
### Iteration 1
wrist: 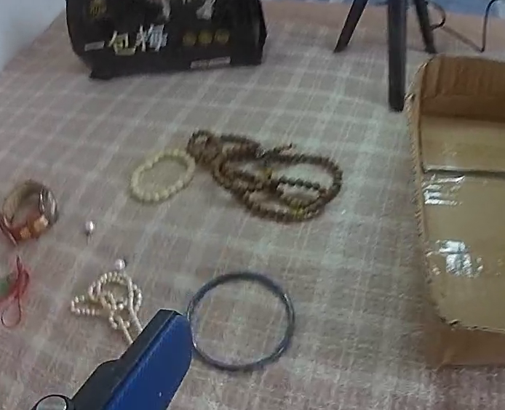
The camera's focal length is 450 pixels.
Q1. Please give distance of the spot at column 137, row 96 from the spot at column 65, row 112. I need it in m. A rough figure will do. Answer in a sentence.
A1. Going straight from the spot at column 137, row 96 to the spot at column 65, row 112 covers 0.09 m.

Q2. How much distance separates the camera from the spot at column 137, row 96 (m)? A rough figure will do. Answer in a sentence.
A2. From the look of it, the spot at column 137, row 96 is 0.49 m from the camera.

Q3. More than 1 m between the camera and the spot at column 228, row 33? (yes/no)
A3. no


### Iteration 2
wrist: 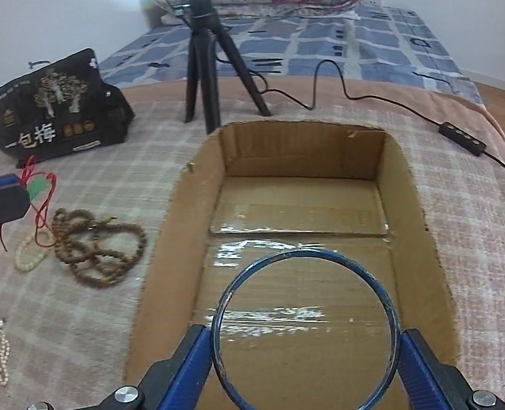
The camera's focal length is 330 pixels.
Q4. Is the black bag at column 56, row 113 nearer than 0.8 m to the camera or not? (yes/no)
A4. yes

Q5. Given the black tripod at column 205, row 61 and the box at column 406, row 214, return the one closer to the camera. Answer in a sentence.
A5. Between the black tripod at column 205, row 61 and the box at column 406, row 214, the one closer to the camera is the box.

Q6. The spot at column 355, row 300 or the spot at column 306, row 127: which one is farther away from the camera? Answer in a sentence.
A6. When the spot at column 355, row 300 and the spot at column 306, row 127 are compared by camera distance, the farther is the spot at column 306, row 127.

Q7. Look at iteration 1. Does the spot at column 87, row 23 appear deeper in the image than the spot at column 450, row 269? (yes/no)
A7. yes

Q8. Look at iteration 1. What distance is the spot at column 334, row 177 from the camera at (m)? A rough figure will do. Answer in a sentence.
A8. The image puts the spot at column 334, row 177 at a depth of 0.36 m.


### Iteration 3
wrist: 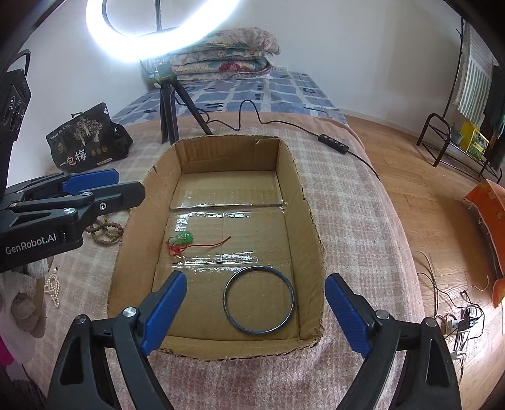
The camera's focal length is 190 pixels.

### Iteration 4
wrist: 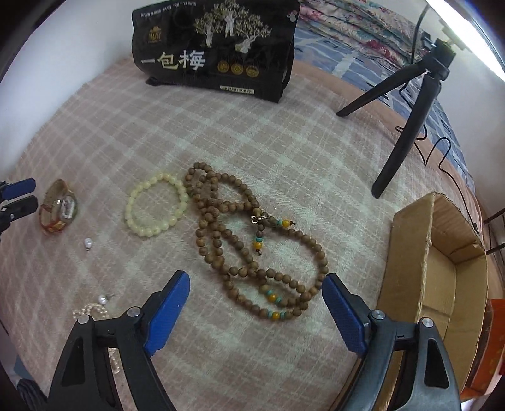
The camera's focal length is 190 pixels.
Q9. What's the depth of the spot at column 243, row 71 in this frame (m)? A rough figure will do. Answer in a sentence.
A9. Relative to the camera, the spot at column 243, row 71 sits at a depth of 0.19 m.

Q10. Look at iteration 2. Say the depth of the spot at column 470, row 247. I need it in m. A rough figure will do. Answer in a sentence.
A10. From the lens, the spot at column 470, row 247 is about 0.25 m away.

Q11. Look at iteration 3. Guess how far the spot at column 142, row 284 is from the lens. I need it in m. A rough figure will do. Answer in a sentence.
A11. From the lens, the spot at column 142, row 284 is about 0.17 m away.

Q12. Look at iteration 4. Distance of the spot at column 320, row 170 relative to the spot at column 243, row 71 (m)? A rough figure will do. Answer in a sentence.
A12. As the crow flies, the spot at column 243, row 71 to the spot at column 320, row 170 is 0.15 m.

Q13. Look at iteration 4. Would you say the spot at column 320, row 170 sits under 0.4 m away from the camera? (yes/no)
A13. yes

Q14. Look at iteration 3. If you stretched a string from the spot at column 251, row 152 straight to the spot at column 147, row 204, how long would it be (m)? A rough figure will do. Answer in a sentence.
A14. The distance of the spot at column 251, row 152 from the spot at column 147, row 204 is about 0.17 m.

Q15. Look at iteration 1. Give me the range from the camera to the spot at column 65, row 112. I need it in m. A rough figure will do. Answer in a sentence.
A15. In camera coordinates, the spot at column 65, row 112 has a depth of 0.49 m.

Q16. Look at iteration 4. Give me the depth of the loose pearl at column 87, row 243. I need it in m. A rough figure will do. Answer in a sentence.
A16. Relative to the camera, the loose pearl at column 87, row 243 sits at a depth of 0.13 m.

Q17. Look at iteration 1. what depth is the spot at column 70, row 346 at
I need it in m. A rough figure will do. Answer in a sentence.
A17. Relative to the camera, the spot at column 70, row 346 sits at a depth of 0.29 m.

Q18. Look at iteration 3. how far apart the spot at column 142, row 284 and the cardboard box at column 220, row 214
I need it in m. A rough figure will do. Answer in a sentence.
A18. The real-world distance between the spot at column 142, row 284 and the cardboard box at column 220, row 214 is approximately 0.13 m.

